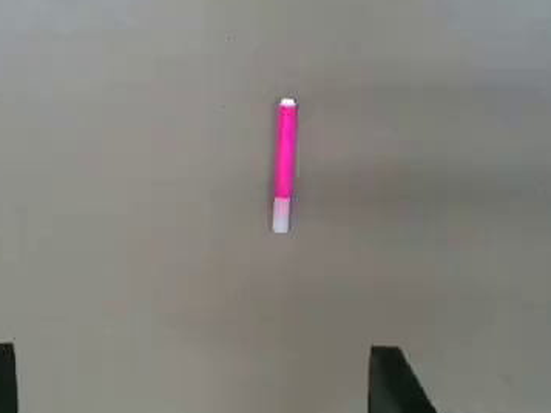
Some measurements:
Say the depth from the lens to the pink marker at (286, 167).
Approximately 585 mm.

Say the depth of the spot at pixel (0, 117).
Approximately 558 mm.

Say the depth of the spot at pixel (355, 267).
Approximately 629 mm.

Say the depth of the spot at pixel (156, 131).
Approximately 574 mm.

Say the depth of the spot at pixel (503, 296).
Approximately 652 mm.

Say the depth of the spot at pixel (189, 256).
Approximately 613 mm.

